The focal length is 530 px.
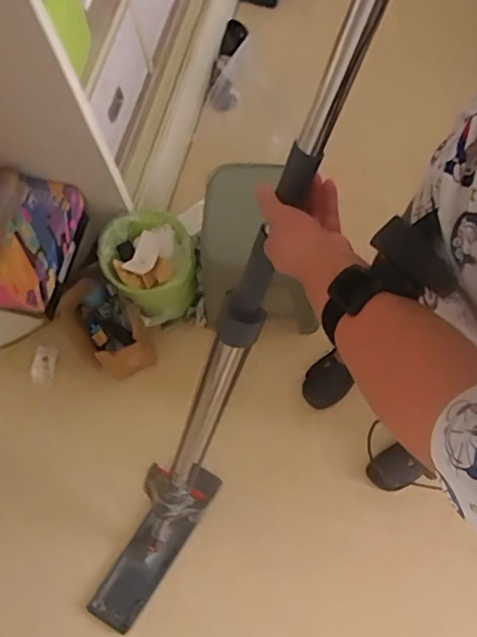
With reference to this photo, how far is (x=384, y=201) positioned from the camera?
2.232m

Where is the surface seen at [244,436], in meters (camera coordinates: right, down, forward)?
(0.018, 0.291, 1.245)

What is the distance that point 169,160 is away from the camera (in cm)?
148.6

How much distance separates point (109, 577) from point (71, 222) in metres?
0.791

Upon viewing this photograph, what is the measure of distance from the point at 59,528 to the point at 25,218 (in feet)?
2.310

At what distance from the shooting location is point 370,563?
1.164 meters

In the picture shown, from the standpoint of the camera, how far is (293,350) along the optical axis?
131.9 cm

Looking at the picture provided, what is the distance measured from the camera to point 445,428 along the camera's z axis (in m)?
0.299

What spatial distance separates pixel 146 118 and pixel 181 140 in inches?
4.18

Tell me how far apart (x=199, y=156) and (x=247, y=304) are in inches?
39.32

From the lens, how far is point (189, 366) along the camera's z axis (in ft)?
4.278

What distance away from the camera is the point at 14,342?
4.531 feet

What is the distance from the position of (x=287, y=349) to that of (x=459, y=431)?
3.379 ft

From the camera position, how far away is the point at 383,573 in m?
1.164

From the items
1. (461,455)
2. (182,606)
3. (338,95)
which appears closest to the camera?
(461,455)

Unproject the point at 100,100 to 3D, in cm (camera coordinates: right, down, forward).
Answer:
(-29.6, -45.7, 131.5)

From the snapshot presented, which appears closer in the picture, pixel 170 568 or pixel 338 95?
pixel 338 95

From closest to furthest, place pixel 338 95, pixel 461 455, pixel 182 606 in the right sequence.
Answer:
pixel 461 455
pixel 338 95
pixel 182 606

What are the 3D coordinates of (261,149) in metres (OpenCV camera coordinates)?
(0.072, -0.445, 1.596)

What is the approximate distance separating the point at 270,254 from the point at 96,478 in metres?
0.963

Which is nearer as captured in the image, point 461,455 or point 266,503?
point 461,455

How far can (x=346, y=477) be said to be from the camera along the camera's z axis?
1201 millimetres
